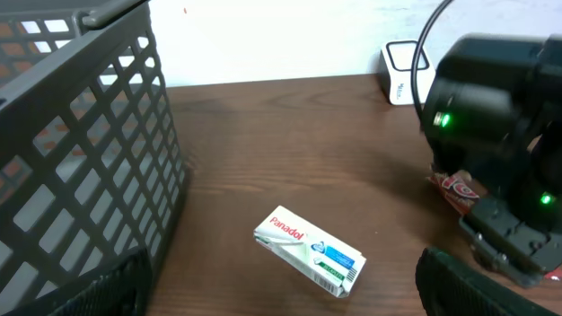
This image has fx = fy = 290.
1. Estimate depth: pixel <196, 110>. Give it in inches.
The camera is separated from pixel <196, 110> by 24.1 in.
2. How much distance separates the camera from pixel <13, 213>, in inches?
From where the picture was taken, pixel <13, 213> is about 5.7 in away.
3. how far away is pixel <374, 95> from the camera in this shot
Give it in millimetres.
The distance between the lens and pixel <374, 95> is 612 mm.
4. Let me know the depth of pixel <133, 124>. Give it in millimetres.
The depth of pixel <133, 124> is 278 mm.
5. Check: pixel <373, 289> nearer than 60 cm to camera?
yes
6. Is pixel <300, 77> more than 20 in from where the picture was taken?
yes
